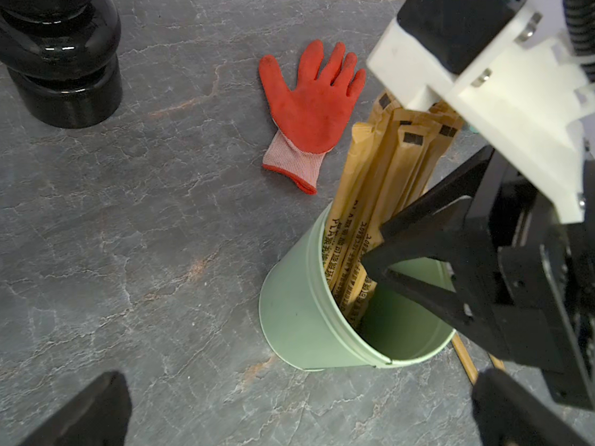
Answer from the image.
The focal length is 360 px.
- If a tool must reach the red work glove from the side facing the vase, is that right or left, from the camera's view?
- Left.
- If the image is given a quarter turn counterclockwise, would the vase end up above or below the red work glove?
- Below.
